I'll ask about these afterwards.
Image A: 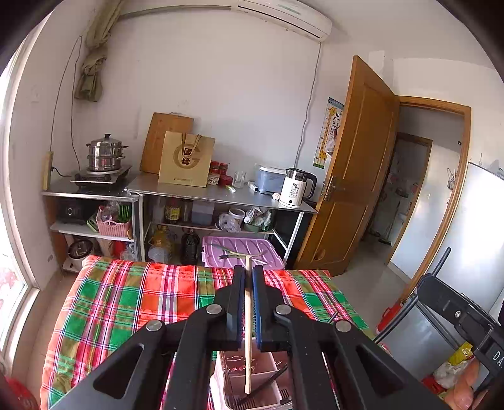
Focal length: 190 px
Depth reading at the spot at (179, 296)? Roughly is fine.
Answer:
41cm
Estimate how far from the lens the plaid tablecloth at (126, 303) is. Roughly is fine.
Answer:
34cm
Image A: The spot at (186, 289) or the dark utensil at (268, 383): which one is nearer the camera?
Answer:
the dark utensil at (268, 383)
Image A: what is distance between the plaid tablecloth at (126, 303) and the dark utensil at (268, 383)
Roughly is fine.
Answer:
34cm
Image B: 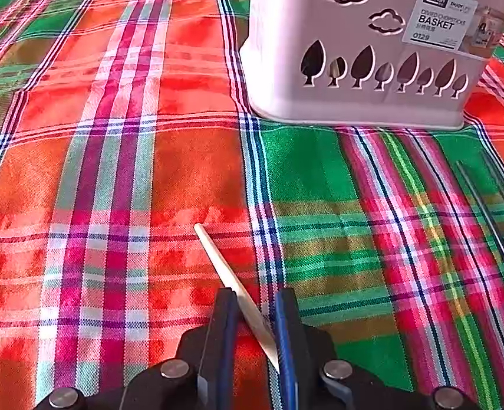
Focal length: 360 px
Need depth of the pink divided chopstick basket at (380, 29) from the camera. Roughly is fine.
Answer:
16cm
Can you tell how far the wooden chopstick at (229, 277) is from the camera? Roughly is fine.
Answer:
13cm
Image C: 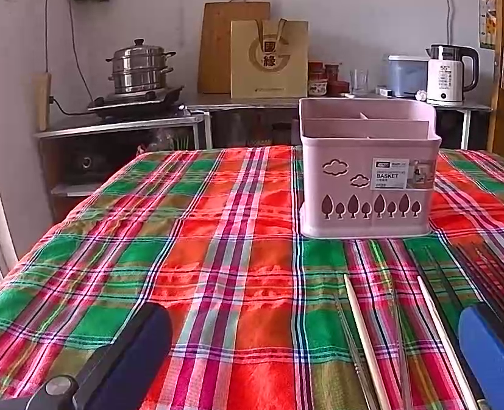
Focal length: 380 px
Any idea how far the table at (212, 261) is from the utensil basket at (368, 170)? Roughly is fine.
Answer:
18cm
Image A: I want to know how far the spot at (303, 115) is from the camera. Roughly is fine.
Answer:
142cm
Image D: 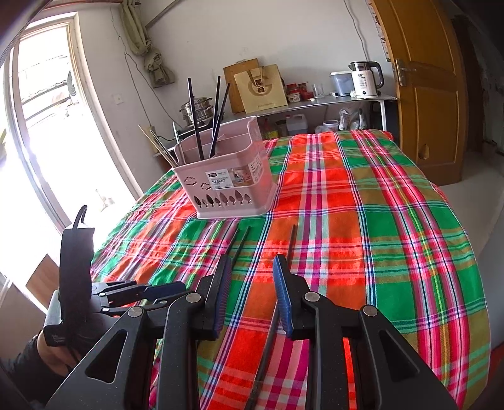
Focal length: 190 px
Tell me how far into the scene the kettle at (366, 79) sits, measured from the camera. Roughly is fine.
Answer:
77cm
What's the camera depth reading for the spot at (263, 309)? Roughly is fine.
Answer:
18cm
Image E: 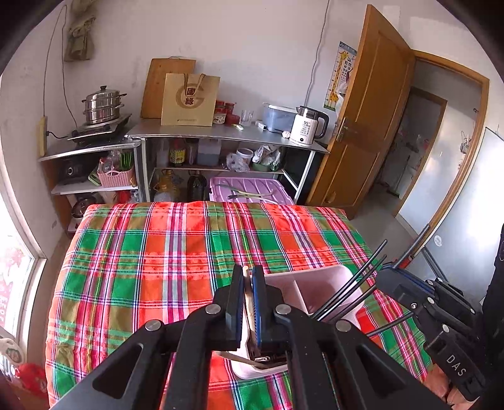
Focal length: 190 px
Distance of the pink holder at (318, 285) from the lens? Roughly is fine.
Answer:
24cm
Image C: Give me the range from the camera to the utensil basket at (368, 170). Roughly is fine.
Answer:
37cm
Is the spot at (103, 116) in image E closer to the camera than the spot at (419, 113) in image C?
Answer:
no
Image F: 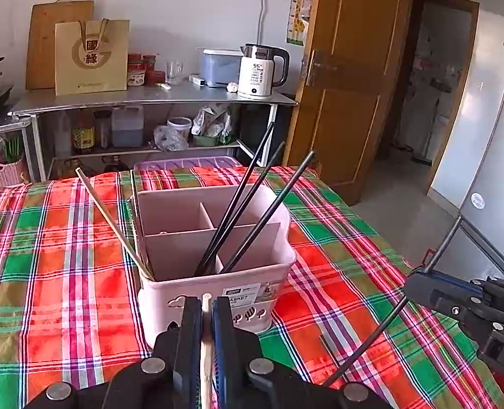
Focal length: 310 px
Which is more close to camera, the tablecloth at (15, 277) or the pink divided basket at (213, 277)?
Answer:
the pink divided basket
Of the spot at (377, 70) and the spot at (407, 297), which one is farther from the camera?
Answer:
the spot at (377, 70)
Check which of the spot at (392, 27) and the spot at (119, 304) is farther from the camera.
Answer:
the spot at (392, 27)
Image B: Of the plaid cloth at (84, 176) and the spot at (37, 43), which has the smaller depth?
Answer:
the plaid cloth at (84, 176)
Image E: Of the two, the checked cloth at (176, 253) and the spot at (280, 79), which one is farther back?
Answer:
the spot at (280, 79)
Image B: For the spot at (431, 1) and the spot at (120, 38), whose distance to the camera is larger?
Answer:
the spot at (120, 38)
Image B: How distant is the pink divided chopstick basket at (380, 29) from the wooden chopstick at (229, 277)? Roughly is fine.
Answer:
14cm
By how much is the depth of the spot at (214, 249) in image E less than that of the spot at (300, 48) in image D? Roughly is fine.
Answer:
70cm
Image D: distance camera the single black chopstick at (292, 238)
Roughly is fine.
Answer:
25cm
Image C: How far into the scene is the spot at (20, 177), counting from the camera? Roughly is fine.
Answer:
129cm
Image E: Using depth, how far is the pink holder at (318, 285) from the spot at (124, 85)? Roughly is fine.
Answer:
153cm
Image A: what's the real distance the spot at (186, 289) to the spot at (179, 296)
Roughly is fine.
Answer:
3cm
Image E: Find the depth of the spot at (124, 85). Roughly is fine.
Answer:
88cm
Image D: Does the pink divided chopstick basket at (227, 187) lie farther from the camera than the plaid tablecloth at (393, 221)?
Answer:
yes
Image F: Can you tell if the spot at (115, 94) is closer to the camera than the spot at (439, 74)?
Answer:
yes
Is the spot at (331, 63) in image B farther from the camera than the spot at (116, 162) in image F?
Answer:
no
